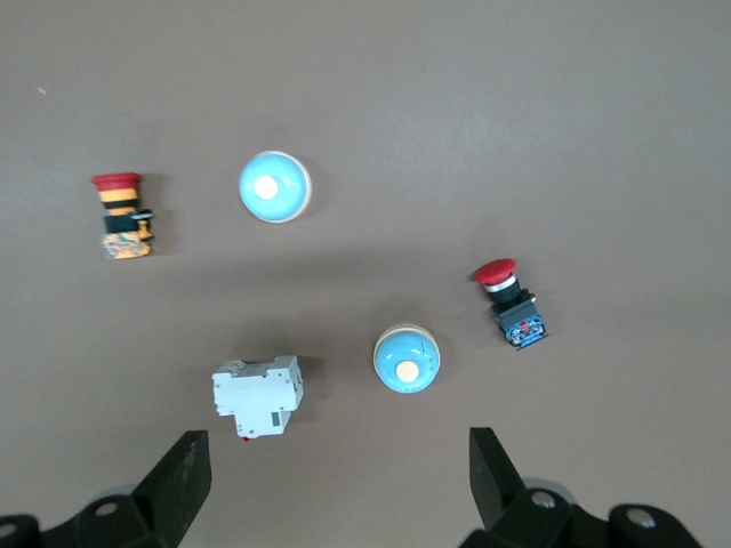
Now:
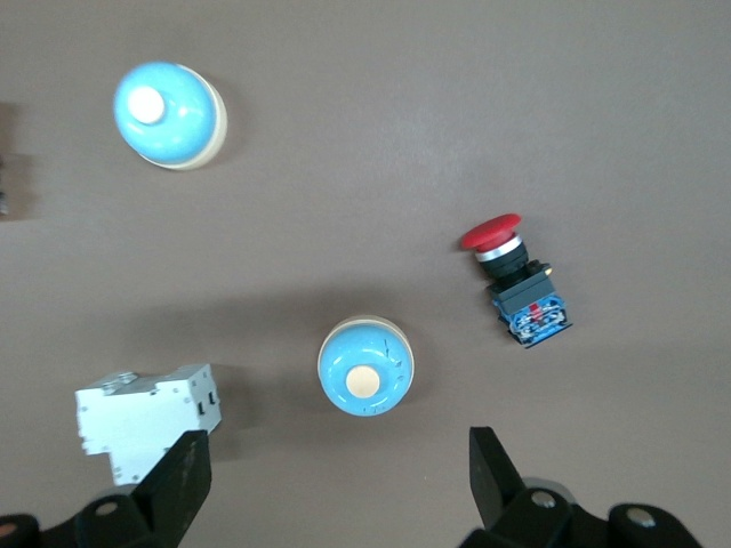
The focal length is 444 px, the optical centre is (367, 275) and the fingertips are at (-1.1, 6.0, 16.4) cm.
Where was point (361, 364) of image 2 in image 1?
[406, 359]
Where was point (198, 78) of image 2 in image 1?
[294, 161]
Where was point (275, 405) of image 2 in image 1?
[342, 384]
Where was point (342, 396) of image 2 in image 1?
[392, 380]
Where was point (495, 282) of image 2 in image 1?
[497, 304]
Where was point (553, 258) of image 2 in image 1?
[537, 287]
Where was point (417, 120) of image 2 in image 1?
[445, 190]
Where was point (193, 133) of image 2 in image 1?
[293, 201]
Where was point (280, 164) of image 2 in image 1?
[348, 218]
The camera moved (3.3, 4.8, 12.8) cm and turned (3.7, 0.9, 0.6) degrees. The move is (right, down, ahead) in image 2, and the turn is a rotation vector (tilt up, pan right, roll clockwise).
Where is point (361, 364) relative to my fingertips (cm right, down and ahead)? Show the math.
In image 1: (406, 359)
Lens distortion: small
Without the rotation = (406, 359) rotated by (-3.7, -0.9, -0.6) degrees = (401, 389)
Disparity in x = 401 - 361 = 40 px
Pixels from centre = 401 - 367 = 34 px
Depth = (focal length × move right - pixels from centre × move ahead) / disparity = (444 × 3.3 - 34 × 12.8) / 40 = (1465.2 - 435.2) / 40 = 1030 / 40 = 25.8 cm
Right of the camera = (x - centre x) × depth / focal length = (361 - 367) × 25.8 / 444 = -0.3 cm
Down from the camera = (y - centre y) × depth / focal length = (364 - 275) × 25.8 / 444 = 5.2 cm
From the fingertips = (right, down, depth) - fingertips = (-0.3, 5.2, 25.8) - (-1.1, 6.0, 16.4) = (0.8, -0.8, 9.4) cm
Between the fingers? no
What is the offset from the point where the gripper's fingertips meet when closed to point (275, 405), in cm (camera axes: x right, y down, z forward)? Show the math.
In image 1: (342, 384)
Lens distortion: small
Without the rotation = (342, 384) rotated by (-3.7, -0.9, -0.6) degrees = (336, 415)
Disparity in x = 336 - 275 = 61 px
Pixels from centre = 336 - 367 = -31 px
Depth = (focal length × move right - pixels from centre × move ahead) / disparity = (444 × 3.3 - (-31) × 12.8) / 61 = (1465.2 - (-396.8)) / 61 = 1862 / 61 = 30.5 cm
Right of the camera = (x - centre x) × depth / focal length = (275 - 367) × 30.5 / 444 = -6.3 cm
Down from the camera = (y - centre y) × depth / focal length = (405 - 275) × 30.5 / 444 = 8.9 cm
From the fingertips = (right, down, depth) - fingertips = (-6.3, 8.9, 30.5) - (-1.1, 6.0, 16.4) = (-5.2, 2.9, 14.1) cm
Between the fingers? no
